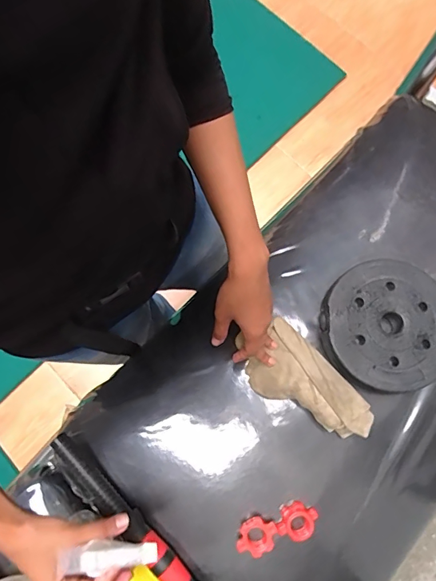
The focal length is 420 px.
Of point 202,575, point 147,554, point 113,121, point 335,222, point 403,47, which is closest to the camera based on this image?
point 113,121

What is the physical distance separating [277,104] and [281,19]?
0.960 ft

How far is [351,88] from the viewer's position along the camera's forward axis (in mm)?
1414

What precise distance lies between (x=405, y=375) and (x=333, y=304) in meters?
0.128

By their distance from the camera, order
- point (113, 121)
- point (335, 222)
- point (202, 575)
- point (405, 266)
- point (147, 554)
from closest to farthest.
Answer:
point (113, 121) → point (147, 554) → point (202, 575) → point (405, 266) → point (335, 222)

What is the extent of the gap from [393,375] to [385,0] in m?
1.509

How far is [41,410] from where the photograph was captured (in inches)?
46.93

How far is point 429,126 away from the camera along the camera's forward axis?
72.9 centimetres

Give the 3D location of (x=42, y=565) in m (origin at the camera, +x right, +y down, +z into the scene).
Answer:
(-0.165, 0.259, 0.399)

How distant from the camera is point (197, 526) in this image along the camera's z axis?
0.559 m

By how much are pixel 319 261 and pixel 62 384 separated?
917mm

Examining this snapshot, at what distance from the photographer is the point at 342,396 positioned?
0.525m

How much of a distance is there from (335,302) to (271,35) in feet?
4.101

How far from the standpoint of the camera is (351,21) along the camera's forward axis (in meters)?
1.482

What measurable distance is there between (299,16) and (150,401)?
1.456 meters

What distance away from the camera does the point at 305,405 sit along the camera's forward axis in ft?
1.772

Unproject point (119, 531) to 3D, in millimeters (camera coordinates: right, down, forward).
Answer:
(-98, 242, 426)

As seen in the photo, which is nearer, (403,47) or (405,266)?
(405,266)

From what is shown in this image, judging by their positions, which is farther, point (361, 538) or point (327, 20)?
point (327, 20)

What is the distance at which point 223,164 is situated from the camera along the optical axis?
1.374 ft

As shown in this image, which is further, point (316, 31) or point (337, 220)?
point (316, 31)

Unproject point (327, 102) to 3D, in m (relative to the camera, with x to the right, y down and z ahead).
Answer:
(0.370, -0.641, 1.444)

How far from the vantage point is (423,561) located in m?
1.065
